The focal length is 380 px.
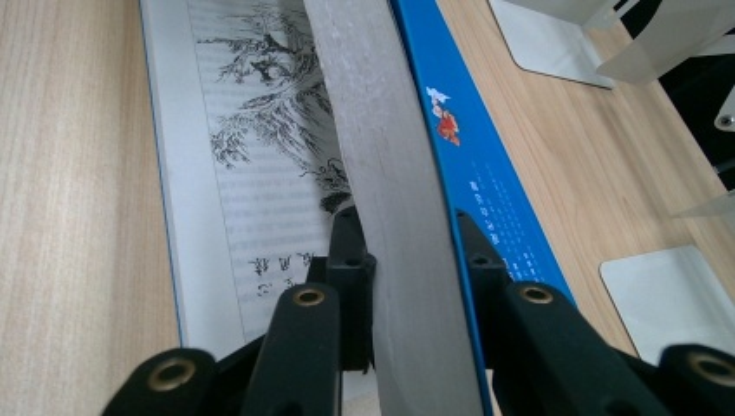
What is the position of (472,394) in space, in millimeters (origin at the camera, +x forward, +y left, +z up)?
(69, -19, -34)

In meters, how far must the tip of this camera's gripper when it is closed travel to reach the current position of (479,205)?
0.073

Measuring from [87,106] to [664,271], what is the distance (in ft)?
1.193

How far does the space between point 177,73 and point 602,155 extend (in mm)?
312

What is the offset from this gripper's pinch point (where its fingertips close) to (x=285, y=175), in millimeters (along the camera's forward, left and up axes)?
(64, 47, 21)

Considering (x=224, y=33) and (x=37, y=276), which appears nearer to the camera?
(x=37, y=276)

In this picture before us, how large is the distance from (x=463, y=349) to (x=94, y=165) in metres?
0.152

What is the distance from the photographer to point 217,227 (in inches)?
6.10

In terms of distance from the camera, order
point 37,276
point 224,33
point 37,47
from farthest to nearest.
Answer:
point 224,33 → point 37,47 → point 37,276

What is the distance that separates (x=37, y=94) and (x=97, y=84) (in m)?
0.021

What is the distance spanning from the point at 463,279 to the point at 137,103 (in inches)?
6.37

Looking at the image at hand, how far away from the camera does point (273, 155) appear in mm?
178

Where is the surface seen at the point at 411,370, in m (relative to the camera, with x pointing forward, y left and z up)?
(0.077, -0.009, -0.033)

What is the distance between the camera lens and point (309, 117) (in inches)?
7.68

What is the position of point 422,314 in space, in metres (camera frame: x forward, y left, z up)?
(0.078, -0.011, -0.022)

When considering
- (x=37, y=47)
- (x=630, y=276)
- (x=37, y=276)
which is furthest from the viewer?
(x=630, y=276)

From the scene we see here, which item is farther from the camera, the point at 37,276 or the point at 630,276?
the point at 630,276

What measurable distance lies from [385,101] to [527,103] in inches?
9.72

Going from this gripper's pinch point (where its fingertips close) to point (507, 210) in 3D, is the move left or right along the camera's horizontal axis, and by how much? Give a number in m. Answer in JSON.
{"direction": "right", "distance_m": 0.058}

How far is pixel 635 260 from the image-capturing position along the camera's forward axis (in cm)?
26.4

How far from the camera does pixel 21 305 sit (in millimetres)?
120

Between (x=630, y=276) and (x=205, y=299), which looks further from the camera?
(x=630, y=276)

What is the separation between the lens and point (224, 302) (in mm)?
143

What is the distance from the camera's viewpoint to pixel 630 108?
365 mm

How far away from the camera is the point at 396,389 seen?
7.9cm

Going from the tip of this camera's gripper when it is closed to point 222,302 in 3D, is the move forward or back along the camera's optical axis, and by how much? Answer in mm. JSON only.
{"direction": "forward", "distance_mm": 31}

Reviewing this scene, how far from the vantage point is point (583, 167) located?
28.7 centimetres
